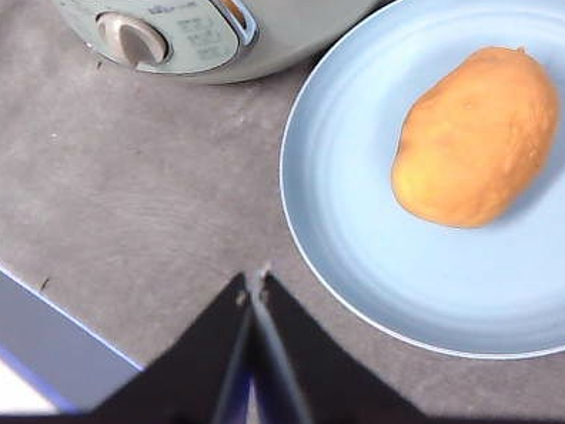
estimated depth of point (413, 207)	11.8 in.
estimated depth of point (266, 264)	14.1 in.
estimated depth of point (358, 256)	13.2 in.
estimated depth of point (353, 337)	13.0 in.
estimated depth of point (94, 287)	15.3 in.
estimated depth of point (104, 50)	13.9 in.
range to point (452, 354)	11.6 in.
